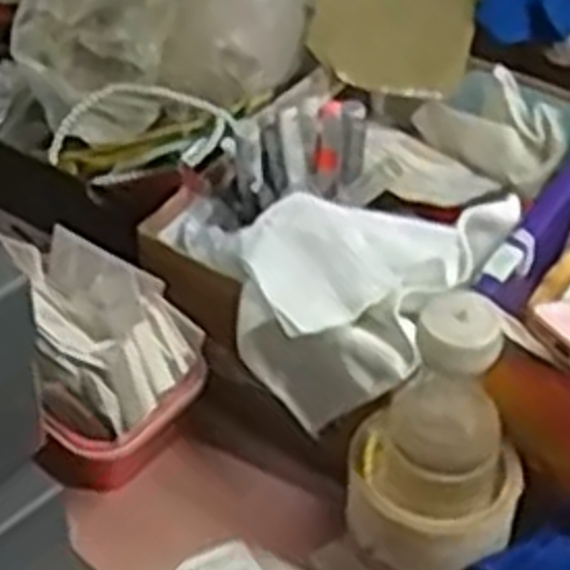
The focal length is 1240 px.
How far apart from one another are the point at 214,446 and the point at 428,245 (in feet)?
0.635

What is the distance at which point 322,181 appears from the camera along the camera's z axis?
2.640 feet

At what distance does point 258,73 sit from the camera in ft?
2.790

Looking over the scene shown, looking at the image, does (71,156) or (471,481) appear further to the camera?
(71,156)

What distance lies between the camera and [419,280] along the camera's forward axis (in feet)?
2.184

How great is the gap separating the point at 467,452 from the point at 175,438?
20.0 cm

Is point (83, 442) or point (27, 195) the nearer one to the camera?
point (83, 442)

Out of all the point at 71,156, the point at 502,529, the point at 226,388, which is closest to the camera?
the point at 502,529

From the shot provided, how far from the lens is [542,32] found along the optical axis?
34.61 inches

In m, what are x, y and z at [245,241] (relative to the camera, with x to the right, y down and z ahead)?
(-0.023, -0.025, 0.716)

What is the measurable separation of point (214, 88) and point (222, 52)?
3.2 centimetres

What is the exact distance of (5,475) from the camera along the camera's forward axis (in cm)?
50.5

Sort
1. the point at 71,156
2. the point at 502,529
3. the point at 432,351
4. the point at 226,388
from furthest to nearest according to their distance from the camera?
the point at 71,156 > the point at 226,388 > the point at 502,529 > the point at 432,351

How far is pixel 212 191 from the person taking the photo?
2.594 feet

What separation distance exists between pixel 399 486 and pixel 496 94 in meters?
0.330

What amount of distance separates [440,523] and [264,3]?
373 millimetres

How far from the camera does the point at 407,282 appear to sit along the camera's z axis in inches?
26.18

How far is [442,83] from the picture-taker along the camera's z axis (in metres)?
0.881

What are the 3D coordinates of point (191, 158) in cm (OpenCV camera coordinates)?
(-6.1, -8.2, 79.8)

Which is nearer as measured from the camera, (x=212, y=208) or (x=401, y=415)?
(x=401, y=415)

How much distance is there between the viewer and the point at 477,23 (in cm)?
91.2

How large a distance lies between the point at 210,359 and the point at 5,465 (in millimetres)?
253

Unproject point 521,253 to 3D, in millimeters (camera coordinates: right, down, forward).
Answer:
(129, -17, 680)
